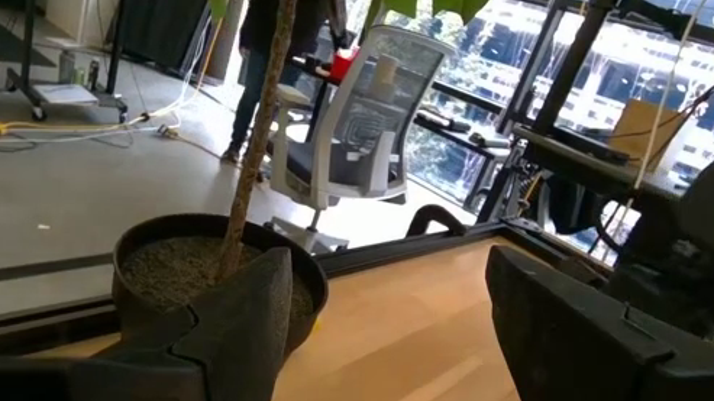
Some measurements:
depth of the surface at (364, 86): 1.65 metres.
depth of the surface at (420, 326): 0.46 metres.
depth of the surface at (610, 104): 3.10 metres.
depth of the surface at (429, 314): 0.49 metres.
depth of the surface at (372, 174): 1.79 metres.
